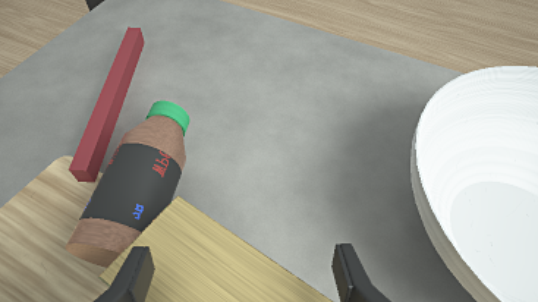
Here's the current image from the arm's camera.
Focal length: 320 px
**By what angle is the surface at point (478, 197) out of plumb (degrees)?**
90

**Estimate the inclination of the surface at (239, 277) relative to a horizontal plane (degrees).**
0

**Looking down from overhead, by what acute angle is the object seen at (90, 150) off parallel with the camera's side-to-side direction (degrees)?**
89

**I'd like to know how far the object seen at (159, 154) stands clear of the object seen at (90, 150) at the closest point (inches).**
0.8

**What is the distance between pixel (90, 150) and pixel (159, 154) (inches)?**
2.6

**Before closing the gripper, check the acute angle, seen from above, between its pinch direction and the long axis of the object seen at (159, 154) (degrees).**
79

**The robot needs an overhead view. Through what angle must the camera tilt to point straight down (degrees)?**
38

